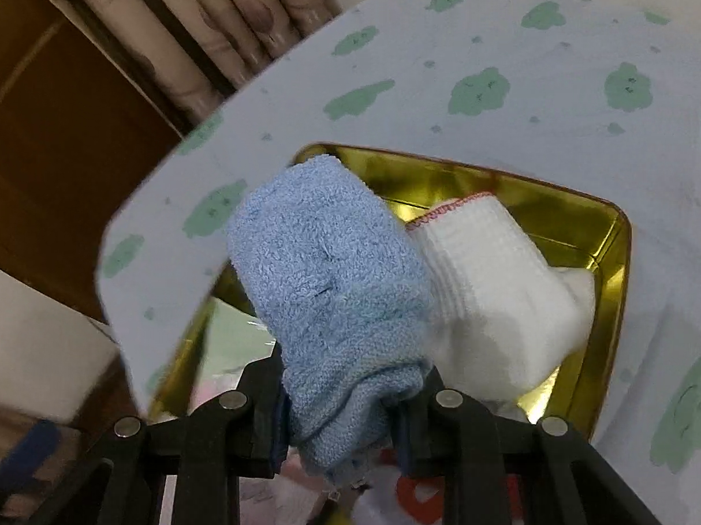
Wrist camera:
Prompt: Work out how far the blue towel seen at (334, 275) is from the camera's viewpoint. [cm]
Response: 10.1 centimeters

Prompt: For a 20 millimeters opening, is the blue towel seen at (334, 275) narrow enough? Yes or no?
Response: no

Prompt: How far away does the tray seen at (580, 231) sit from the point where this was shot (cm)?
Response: 13.7 centimeters

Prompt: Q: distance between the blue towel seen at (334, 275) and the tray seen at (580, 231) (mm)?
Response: 119 millimeters

